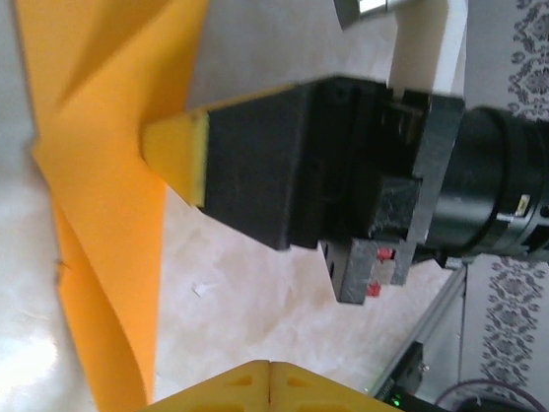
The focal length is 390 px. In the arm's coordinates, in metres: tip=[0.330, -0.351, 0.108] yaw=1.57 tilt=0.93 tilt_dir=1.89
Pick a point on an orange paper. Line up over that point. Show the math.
Orange paper: pixel (109, 64)
Where the gripper would land: (92, 302)
Offset right in the picture: about 0.013 m
Offset up in the picture: about 0.086 m
Picture right, in the arm's axes = (cos(yaw), sin(yaw)) = (cos(1.57), sin(1.57)) = (0.001, 1.000)
Picture up, in the arm's axes = (-sin(yaw), cos(yaw)) = (-1.000, 0.001)
Move = offset right * picture right + offset up * picture up = 0.013 * (0.001, 1.000) + 0.086 * (-1.000, 0.001) = (-0.086, 0.013) m
Target = tip + move = (0.330, -0.351) + (-0.086, 0.013) = (0.244, -0.338) m
Length of the move = sqrt((-0.086)^2 + 0.013^2) = 0.087 m
Lined up before the move (within 0.02 m)? 0.087 >= 0.02, so no
